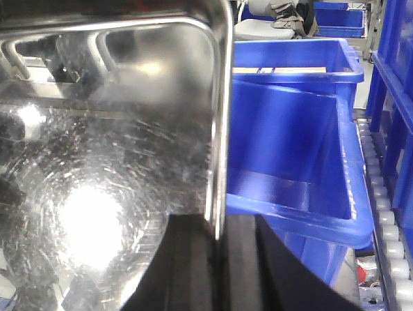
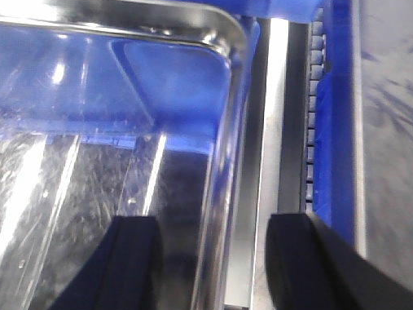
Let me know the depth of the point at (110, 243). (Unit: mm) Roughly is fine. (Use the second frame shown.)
About 104 mm.

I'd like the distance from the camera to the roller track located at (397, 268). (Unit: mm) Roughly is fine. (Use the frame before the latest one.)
About 459 mm.

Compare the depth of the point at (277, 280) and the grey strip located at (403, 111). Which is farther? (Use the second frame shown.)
The grey strip located at (403, 111).

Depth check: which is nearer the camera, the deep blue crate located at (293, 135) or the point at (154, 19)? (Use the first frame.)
The point at (154, 19).

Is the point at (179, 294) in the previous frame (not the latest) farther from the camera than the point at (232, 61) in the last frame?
No.

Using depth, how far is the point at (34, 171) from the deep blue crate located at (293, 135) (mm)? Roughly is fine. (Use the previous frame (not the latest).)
About 492 mm.

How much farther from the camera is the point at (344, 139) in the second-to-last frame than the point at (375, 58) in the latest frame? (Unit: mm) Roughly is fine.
216 mm.

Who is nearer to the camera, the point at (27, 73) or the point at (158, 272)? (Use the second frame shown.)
The point at (158, 272).

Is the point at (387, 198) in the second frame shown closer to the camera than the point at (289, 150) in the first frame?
Yes.

